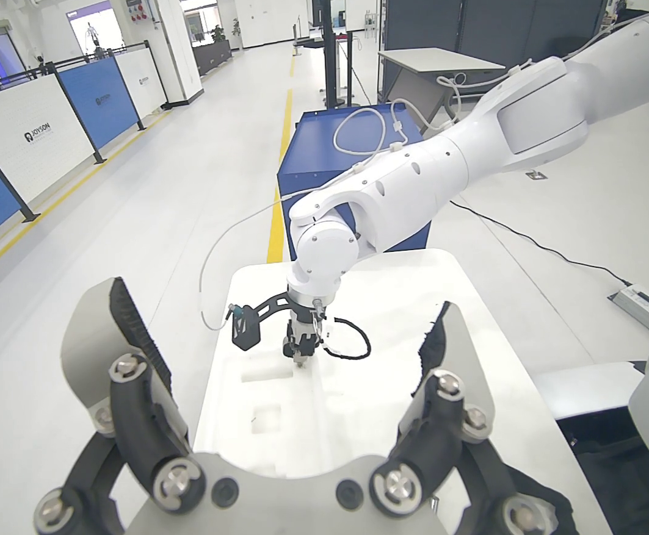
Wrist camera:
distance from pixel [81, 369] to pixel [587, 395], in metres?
1.05

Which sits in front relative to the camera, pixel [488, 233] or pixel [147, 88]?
pixel [488, 233]

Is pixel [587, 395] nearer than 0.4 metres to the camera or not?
no

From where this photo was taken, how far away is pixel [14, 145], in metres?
2.40

